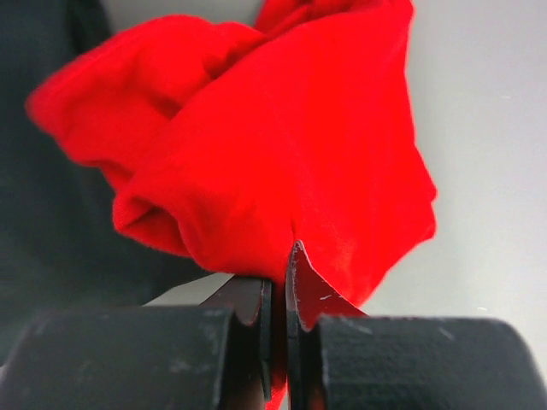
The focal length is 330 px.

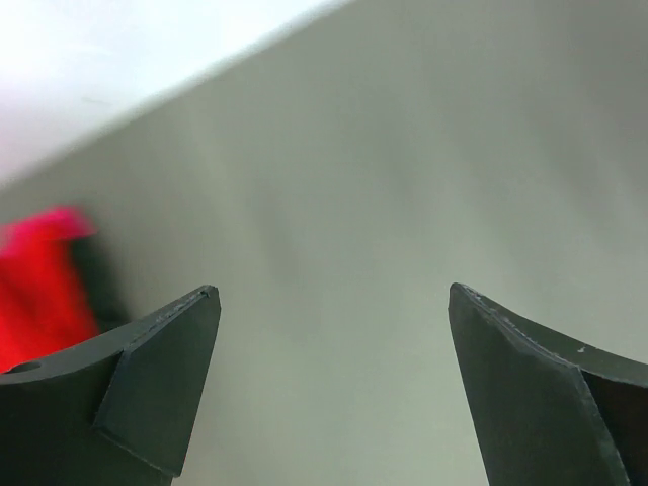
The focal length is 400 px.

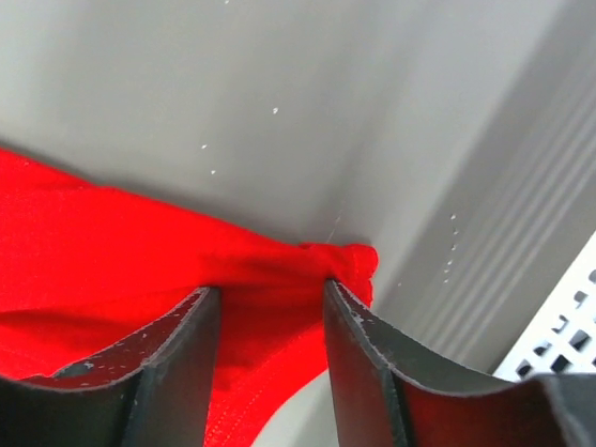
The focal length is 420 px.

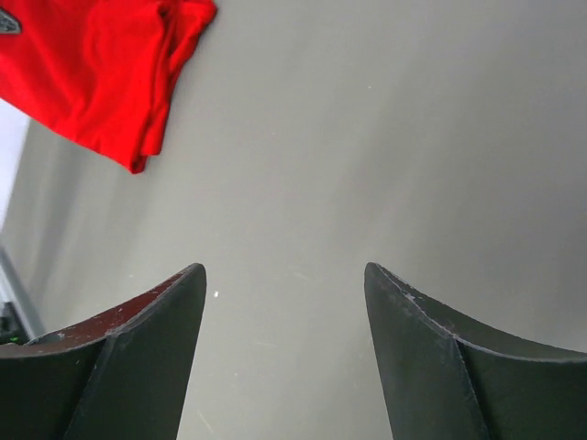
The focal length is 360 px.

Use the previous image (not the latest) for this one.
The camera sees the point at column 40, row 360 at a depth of 138 millimeters.
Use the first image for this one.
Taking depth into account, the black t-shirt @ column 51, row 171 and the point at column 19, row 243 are 49 millimeters apart.
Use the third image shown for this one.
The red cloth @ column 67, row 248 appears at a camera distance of 131 millimeters.
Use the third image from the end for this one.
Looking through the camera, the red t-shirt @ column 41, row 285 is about 326 millimeters away.
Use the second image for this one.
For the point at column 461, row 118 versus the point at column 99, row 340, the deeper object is the point at column 461, row 118.
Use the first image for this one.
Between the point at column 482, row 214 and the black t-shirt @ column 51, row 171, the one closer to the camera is the black t-shirt @ column 51, row 171.
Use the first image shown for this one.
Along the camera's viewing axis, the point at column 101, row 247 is 216 millimeters out.
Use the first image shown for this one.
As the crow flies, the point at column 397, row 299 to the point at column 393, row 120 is 175 millimeters.
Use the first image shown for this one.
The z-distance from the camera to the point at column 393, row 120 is 246 millimeters.
